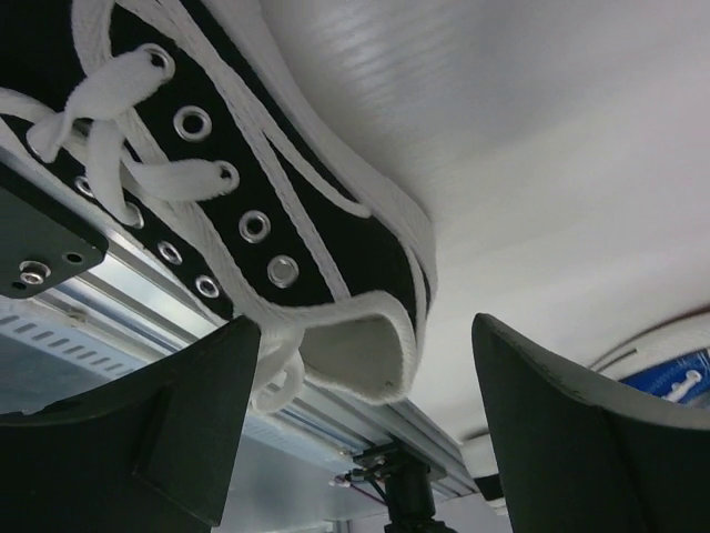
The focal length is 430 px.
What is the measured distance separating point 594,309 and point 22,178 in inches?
13.91

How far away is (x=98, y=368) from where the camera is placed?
0.313 m

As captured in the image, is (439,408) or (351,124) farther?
(439,408)

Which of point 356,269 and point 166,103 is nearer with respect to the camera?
point 166,103

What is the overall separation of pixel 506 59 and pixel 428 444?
1.609 feet

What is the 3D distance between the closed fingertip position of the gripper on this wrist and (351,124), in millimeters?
84

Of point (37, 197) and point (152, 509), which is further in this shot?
point (37, 197)

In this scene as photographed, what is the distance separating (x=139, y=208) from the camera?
0.129m

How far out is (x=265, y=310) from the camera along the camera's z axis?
0.429 ft

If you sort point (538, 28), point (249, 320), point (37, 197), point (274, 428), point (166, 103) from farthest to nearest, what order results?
point (274, 428) → point (37, 197) → point (538, 28) → point (249, 320) → point (166, 103)

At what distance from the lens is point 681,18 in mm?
157

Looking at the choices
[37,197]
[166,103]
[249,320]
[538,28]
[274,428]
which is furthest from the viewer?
[274,428]

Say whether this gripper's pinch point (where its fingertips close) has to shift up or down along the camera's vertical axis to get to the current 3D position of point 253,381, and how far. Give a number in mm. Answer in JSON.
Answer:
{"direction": "down", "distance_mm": 18}

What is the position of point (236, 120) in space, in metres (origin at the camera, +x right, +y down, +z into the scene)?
(-0.034, -0.040, 0.118)

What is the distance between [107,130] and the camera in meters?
0.113

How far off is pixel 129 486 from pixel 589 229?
0.822 ft

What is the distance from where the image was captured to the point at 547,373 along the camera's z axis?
0.292 ft

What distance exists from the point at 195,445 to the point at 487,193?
17.5 centimetres

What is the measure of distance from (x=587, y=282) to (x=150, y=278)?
27.5 centimetres

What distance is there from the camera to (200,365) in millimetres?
98

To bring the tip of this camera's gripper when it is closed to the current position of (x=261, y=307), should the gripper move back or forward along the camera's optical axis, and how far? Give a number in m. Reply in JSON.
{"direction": "back", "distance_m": 0.019}

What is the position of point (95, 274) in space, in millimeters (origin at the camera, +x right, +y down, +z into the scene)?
(-146, 4, 237)

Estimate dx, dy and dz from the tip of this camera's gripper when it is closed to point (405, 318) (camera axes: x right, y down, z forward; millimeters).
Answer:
(16, 0, 14)

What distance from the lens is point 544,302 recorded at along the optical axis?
0.305m

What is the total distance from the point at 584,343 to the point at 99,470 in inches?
14.95

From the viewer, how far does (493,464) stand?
491 millimetres

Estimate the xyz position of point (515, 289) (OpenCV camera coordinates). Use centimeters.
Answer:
(10.3, 1.5, 28.7)
